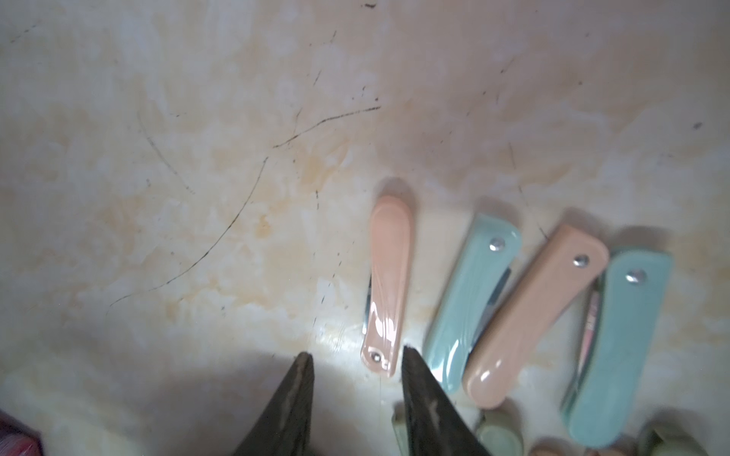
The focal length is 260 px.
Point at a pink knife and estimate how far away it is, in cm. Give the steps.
Position in the image: (388, 276)
Endpoints: (382, 375), (394, 197)
Size in the image = √((394 − 382)² + (375 − 197)²) = 178 px
Actual size ≈ 10.5 cm
Distance = focal length × actual size / size in the image = 260 × 10.5 / 178 = 15.3 cm
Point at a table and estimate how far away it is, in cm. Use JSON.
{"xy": [198, 158], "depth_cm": 16.8}
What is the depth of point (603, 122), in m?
0.11
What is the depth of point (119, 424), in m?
0.26
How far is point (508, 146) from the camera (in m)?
0.12
